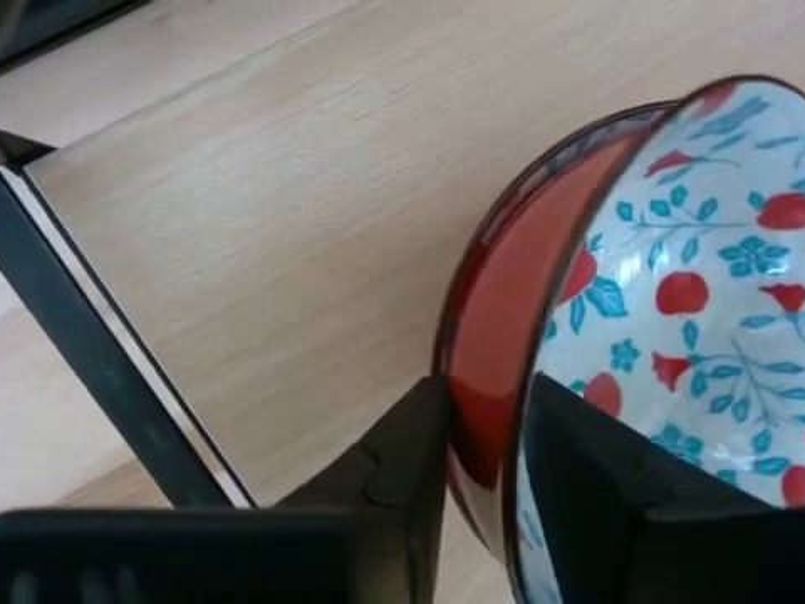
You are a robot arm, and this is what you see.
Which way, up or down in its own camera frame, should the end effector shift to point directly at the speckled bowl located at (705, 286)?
up
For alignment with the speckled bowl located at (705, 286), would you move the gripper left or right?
right
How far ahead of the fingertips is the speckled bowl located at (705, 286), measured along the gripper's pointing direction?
about 0.027 m
